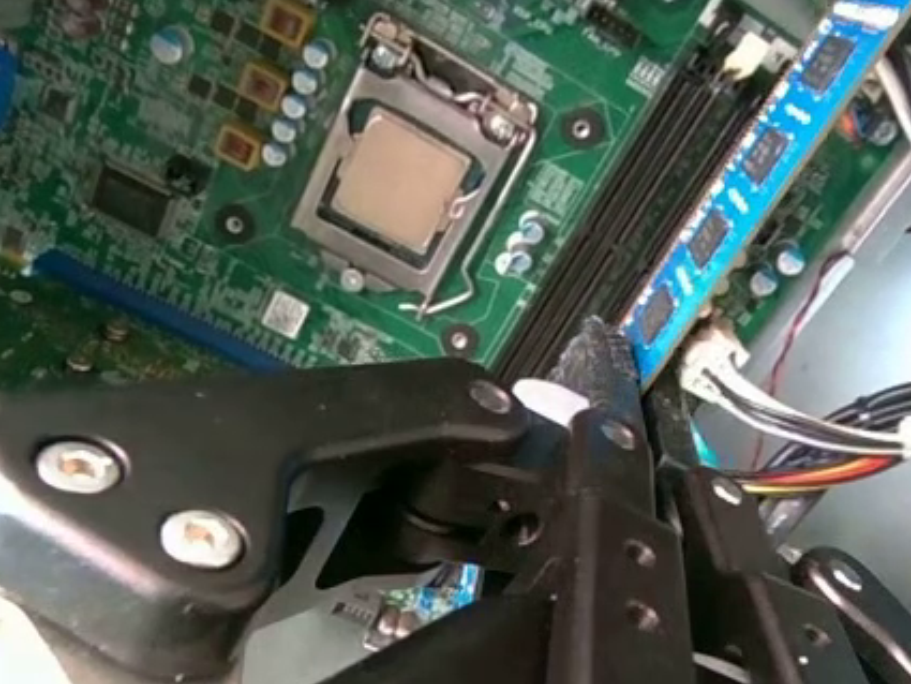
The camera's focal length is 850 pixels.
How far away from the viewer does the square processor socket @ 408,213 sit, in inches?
~9.6 in.
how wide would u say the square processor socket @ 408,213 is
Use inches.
~1.3 in.
